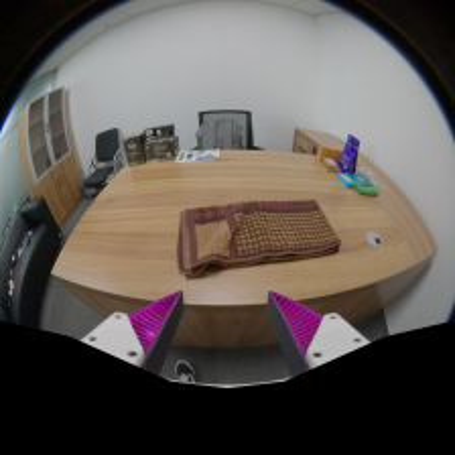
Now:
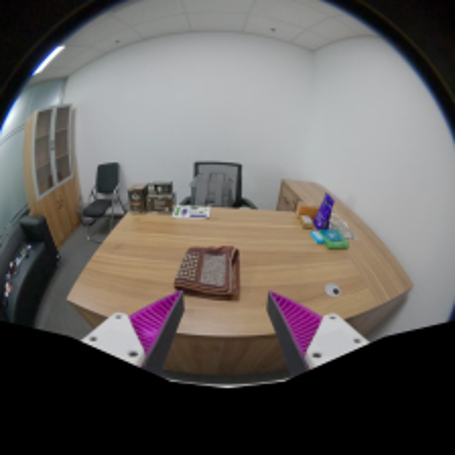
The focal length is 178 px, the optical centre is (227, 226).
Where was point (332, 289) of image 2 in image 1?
[373, 238]
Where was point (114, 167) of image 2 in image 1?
[113, 133]
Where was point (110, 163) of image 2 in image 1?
[108, 130]
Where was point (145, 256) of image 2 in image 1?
[141, 206]
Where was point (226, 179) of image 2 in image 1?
[235, 126]
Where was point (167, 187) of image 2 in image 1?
[168, 130]
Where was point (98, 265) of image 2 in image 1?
[88, 225]
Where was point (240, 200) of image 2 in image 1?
[252, 147]
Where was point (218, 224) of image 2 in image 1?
[230, 165]
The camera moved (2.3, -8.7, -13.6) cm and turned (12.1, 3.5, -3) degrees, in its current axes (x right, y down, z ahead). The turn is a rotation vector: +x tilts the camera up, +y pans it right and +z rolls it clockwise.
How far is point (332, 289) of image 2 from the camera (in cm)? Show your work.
Same point in image 1: (373, 238)
Lens distortion: too large to triangulate
Depth ≈ 53.1 cm
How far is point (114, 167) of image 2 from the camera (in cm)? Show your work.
Same point in image 1: (113, 133)
Lens distortion: too large to triangulate
Depth ≈ 172.4 cm
